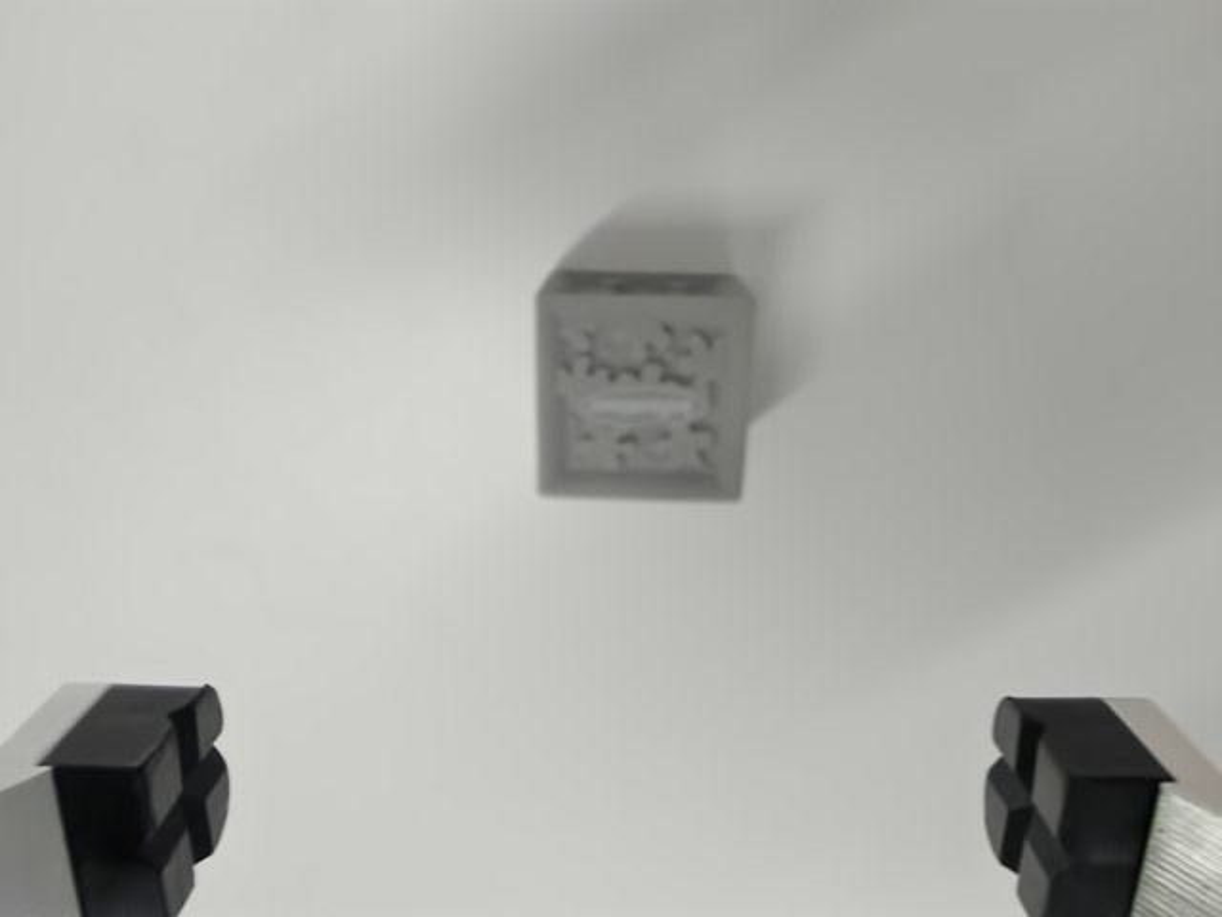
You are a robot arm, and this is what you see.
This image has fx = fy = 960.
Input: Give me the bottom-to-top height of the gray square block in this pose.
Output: 0.051 meters
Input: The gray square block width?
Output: 0.053 meters
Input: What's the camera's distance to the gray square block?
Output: 0.248 meters
